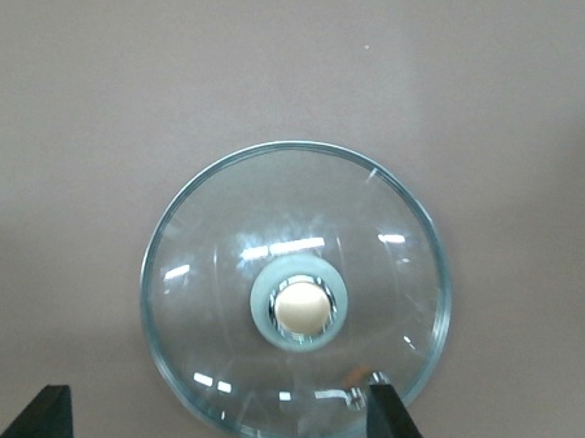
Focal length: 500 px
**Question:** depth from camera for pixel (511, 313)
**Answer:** 41.1 cm

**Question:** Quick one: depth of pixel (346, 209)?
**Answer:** 40.2 cm

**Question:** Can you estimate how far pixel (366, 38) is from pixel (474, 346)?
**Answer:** 26.0 cm

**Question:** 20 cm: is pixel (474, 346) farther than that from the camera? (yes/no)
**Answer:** yes

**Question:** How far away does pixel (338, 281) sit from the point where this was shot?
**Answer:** 36.8 cm

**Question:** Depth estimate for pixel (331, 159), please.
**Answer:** 40.1 cm

